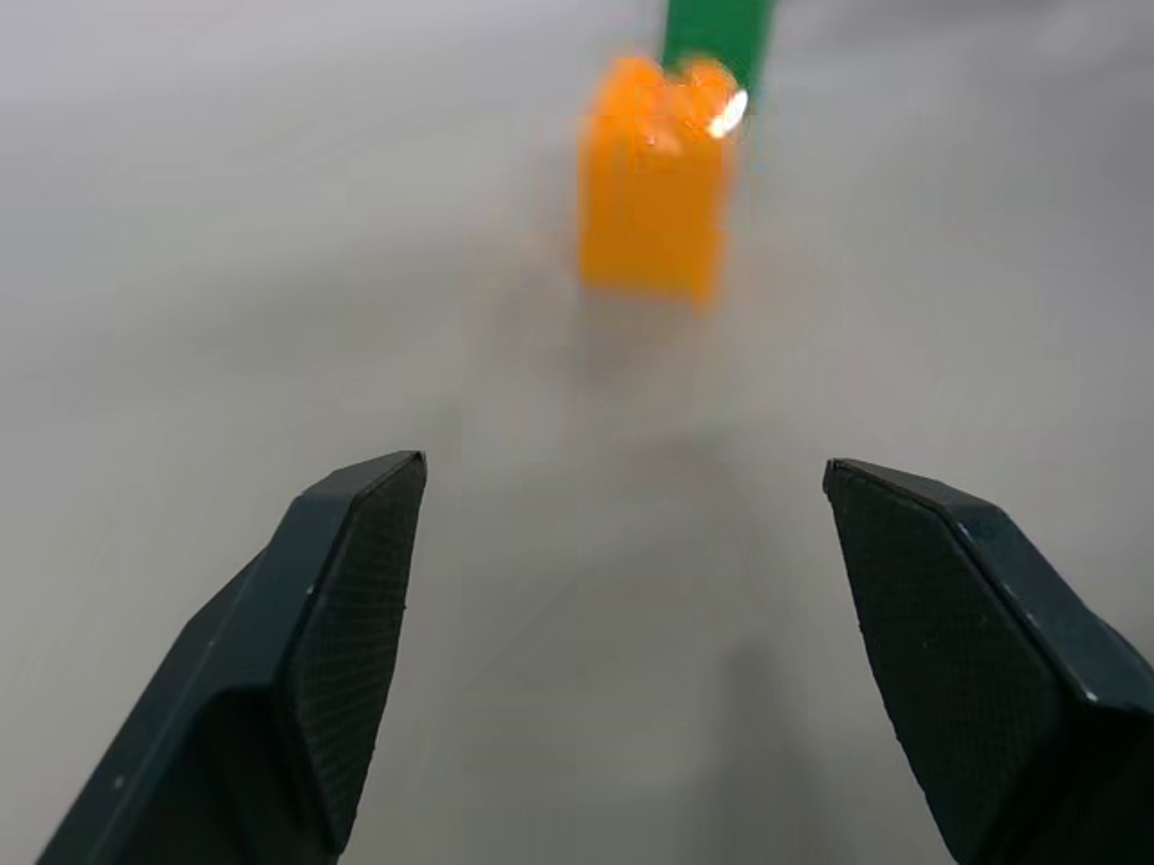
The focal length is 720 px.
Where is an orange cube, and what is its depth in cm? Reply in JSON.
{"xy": [659, 145], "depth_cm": 14.8}
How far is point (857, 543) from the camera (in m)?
0.093
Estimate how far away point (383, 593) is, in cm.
8.2
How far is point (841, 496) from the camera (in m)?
0.099
